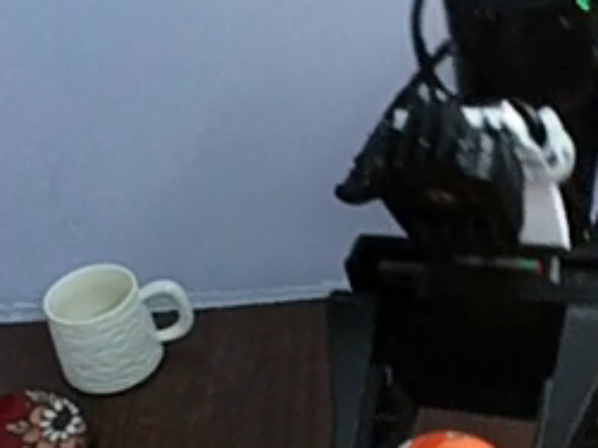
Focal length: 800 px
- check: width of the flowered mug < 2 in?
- No
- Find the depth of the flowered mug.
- 27.2 in
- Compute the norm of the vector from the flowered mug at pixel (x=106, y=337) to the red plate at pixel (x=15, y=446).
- 5.2 in
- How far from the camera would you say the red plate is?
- 26.1 in
